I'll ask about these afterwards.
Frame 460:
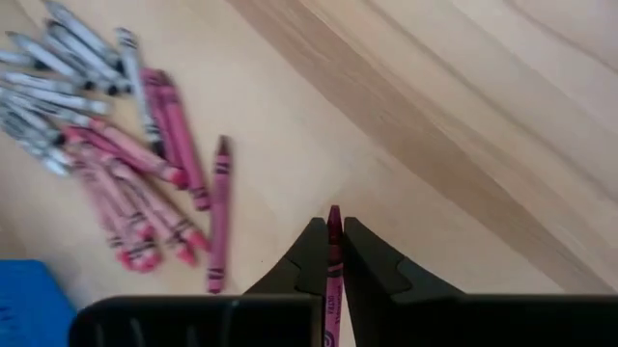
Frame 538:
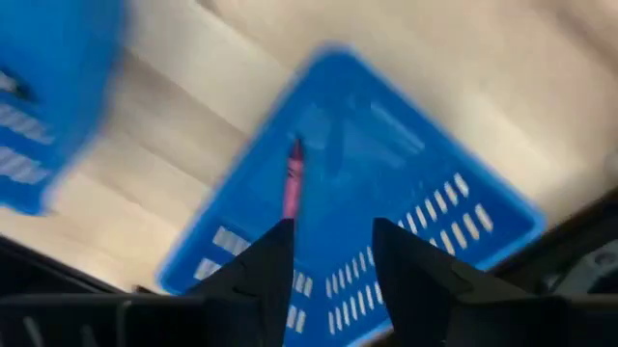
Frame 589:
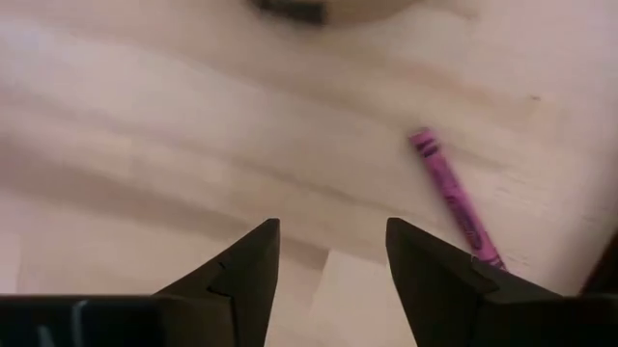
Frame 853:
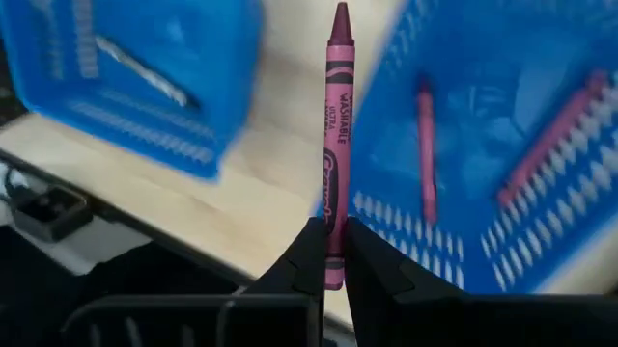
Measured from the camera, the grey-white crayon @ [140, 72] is 22.6 centimeters away.
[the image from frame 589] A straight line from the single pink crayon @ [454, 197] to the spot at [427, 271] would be 7.5 centimeters long.
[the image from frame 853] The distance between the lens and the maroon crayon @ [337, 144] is 9.4 centimeters.
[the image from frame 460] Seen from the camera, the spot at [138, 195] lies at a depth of 19.3 centimeters.
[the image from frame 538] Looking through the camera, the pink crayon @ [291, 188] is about 19.0 centimeters away.
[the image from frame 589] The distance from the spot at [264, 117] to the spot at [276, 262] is 7.2 centimeters.
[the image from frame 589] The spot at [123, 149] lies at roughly 15.0 centimeters from the camera.
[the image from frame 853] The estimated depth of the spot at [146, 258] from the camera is 31.5 centimeters.
